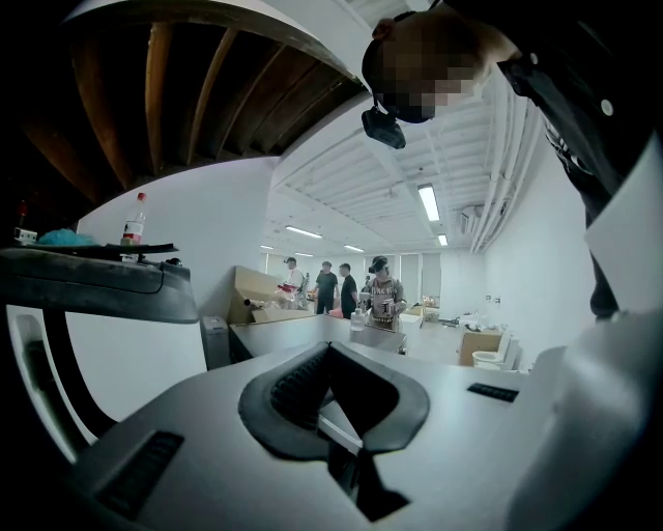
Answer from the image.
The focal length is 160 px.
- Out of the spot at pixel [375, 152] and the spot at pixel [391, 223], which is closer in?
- The spot at pixel [375, 152].
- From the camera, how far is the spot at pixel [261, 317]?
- 84 cm.
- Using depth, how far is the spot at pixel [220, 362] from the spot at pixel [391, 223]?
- 420 cm.
